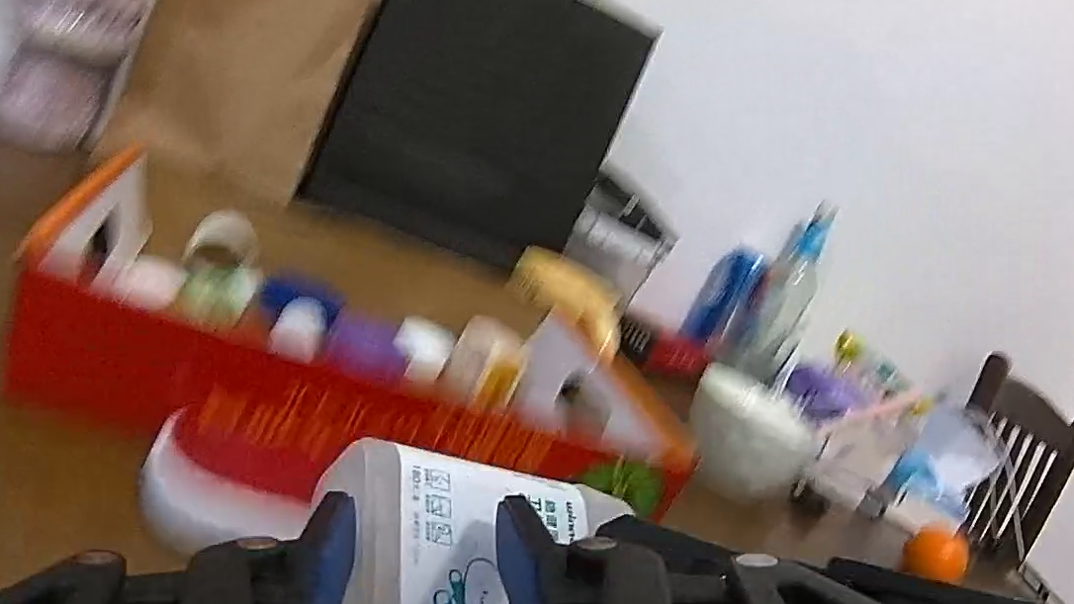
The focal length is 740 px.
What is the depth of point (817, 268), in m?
0.90
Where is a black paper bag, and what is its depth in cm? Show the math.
Location: (485, 97)
Edges: (351, 52), (603, 162)
Apparent size = √((603 - 351)² + (162 - 52)²) = 275 px
Real size ≈ 26.3 cm
Distance = focal length · real size / apparent size = 740 · 26.3 / 275 = 70.8 cm
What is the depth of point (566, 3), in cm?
64.0
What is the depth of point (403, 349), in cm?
47.8
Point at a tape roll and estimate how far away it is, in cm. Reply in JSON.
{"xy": [223, 245], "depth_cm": 47.9}
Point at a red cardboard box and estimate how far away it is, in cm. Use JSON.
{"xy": [89, 354], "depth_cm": 27.2}
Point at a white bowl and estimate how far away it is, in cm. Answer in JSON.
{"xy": [747, 443], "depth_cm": 51.7}
